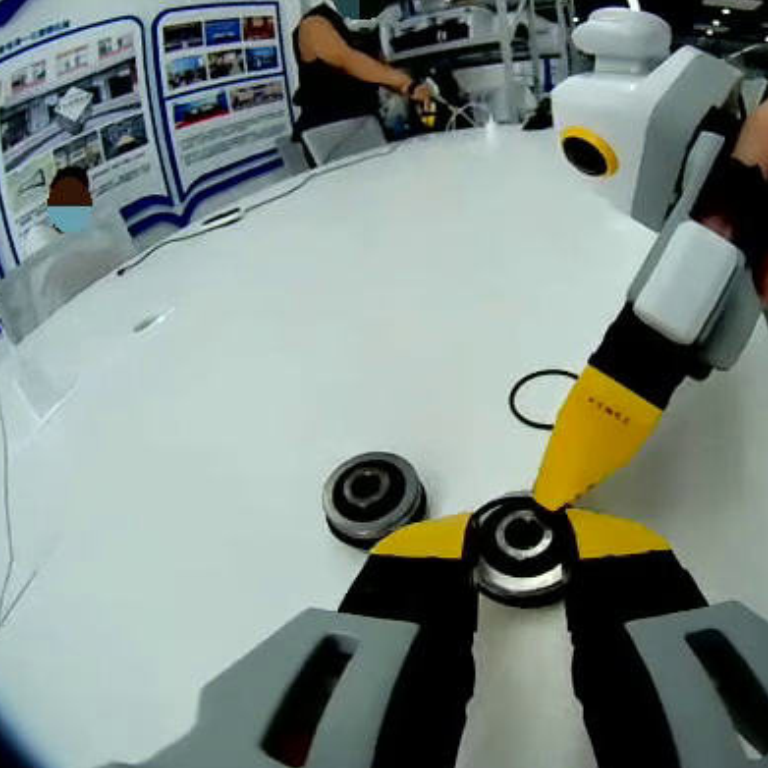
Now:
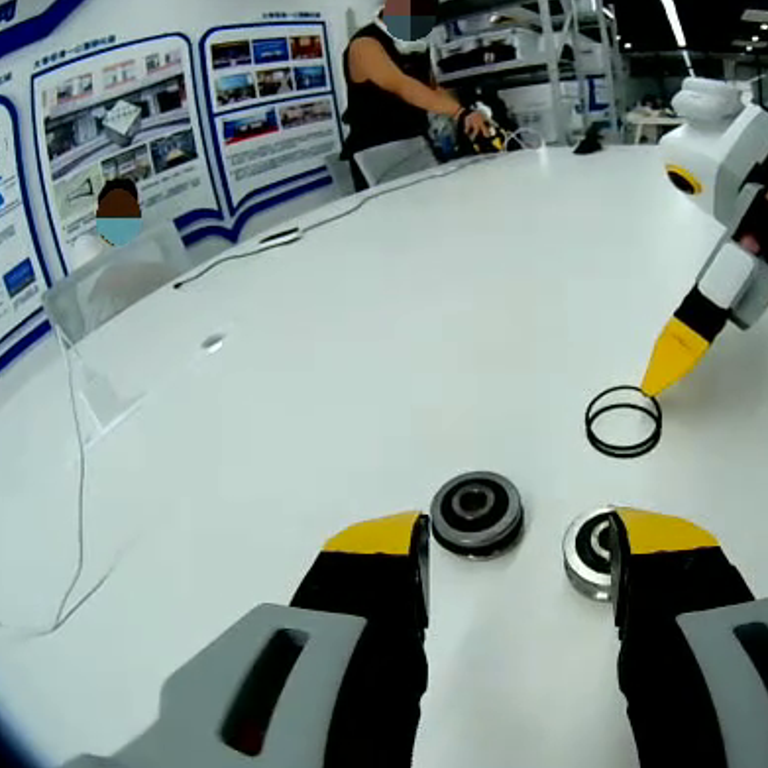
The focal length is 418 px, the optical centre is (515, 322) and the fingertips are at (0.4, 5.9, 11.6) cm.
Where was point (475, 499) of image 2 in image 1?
[368, 484]
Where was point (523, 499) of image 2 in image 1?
[426, 485]
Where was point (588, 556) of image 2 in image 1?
[494, 550]
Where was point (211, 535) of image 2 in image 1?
[130, 524]
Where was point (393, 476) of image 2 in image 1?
[316, 458]
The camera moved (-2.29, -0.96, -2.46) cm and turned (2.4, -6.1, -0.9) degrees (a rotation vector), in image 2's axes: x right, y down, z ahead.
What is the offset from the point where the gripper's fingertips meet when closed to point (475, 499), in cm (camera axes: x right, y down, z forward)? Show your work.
In image 1: (368, 484)
Lens distortion: too large to triangulate
Depth ~ 18.0 cm
Right of the camera ~ -1.9 cm
Down from the camera ~ 8.2 cm
Offset = (right, down, depth) - fingertips = (-1.9, 8.2, 18.0) - (0.4, 5.9, 11.6) = (-2.3, 2.3, 6.4) cm
Would the fingertips close on that exact spot? no
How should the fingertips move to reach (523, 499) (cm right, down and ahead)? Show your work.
In image 1: (426, 485)
Lens distortion: too large to triangulate
Depth ~ 19.7 cm
Right of the camera ~ 0.4 cm
Down from the camera ~ 8.9 cm
Offset = (right, down, depth) - fingertips = (0.4, 8.9, 19.7) - (0.4, 5.9, 11.6) = (0.0, 3.0, 8.1) cm
Would the fingertips close on that exact spot? no
